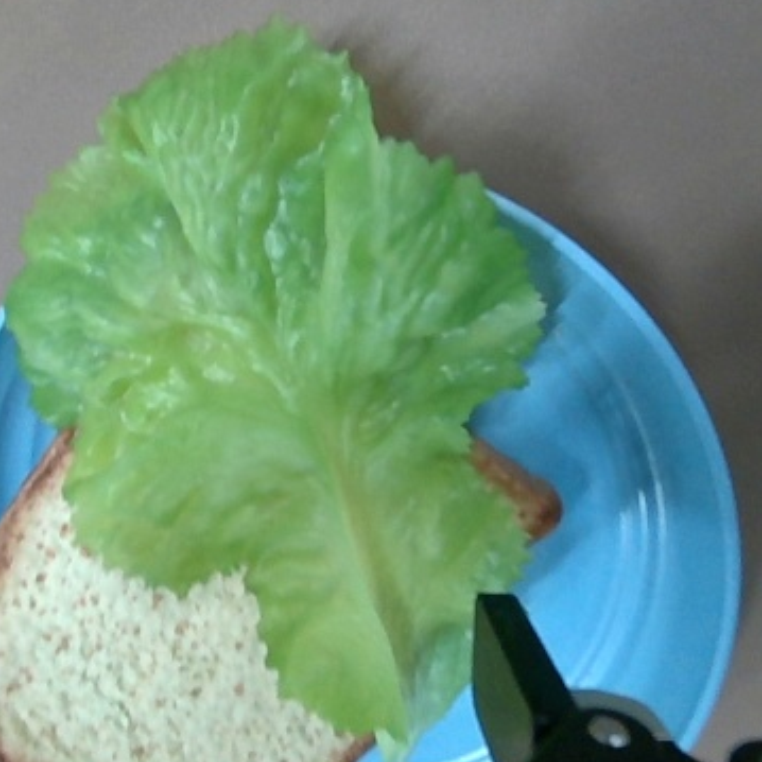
Prompt: Do you know how wide the lettuce at (270, 304) is?
Response: 11.7 centimetres.

